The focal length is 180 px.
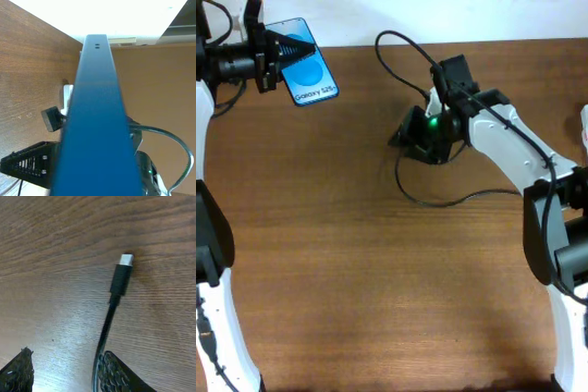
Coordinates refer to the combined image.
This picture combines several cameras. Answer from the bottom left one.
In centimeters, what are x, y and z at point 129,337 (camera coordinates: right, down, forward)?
(2.3, 3.3, 13.9)

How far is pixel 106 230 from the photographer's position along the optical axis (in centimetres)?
11.8

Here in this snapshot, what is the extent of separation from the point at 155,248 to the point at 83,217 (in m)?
0.053

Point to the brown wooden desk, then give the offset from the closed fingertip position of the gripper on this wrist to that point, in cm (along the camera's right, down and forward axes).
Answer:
(5, 277), offset (-9.9, -5.5, 11.1)

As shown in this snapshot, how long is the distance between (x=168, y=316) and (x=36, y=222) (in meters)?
0.125

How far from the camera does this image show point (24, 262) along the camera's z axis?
173 millimetres

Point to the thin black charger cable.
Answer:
(106, 329)

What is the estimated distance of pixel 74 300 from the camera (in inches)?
6.11

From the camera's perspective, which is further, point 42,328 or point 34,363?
point 34,363

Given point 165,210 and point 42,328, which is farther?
point 42,328

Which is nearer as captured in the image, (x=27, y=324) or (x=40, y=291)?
(x=40, y=291)

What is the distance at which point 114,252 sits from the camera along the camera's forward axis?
0.395 feet

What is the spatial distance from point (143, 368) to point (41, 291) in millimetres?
114

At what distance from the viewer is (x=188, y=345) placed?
118 millimetres

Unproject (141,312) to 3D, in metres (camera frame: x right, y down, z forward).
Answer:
(0.029, 0.012, 0.126)

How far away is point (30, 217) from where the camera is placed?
0.484 ft

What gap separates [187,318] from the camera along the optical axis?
0.112 m

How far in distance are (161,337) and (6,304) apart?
19.4 cm

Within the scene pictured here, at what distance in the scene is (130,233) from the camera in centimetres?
11.1
